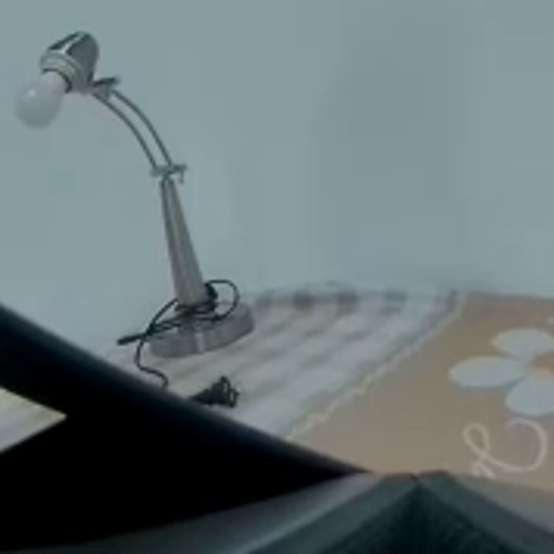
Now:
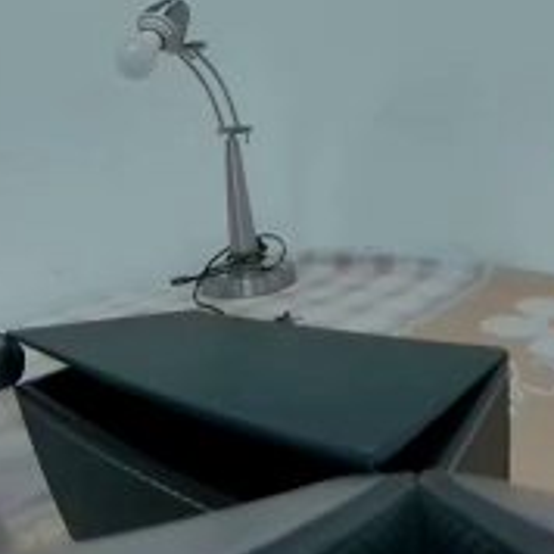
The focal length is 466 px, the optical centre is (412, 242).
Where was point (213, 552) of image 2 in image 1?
on the gripper
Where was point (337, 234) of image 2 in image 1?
[298, 270]
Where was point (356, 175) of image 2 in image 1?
[310, 207]
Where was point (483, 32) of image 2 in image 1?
[430, 35]
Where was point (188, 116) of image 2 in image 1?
[117, 160]
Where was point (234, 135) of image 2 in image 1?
[168, 175]
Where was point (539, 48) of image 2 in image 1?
[493, 45]
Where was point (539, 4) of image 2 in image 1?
out of view
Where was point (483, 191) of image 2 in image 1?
[448, 212]
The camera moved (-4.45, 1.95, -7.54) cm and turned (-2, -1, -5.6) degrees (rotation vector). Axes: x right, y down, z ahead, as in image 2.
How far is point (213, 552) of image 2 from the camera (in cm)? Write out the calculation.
Match in image 1: it moves with the camera, so can't triangulate
Depth by eye ≈ 6.4 cm
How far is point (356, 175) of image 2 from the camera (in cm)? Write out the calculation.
Match in image 1: (310, 207)
Lens distortion: small
Without the rotation = (310, 207) rotated by (2, 1, 5.6) degrees = (323, 181)
Shift in x = 323 - 356 = -33 px
Pixels from centre = 323 - 412 = -89 px
Depth = (focal length * move right - pixels from centre * move ahead) / shift = (466 * (-4.45) - (-89) * (-7.54)) / (-33) = (-2073.7 - 671.06) / (-33) = -2744.76 / (-33) = 83.2 cm
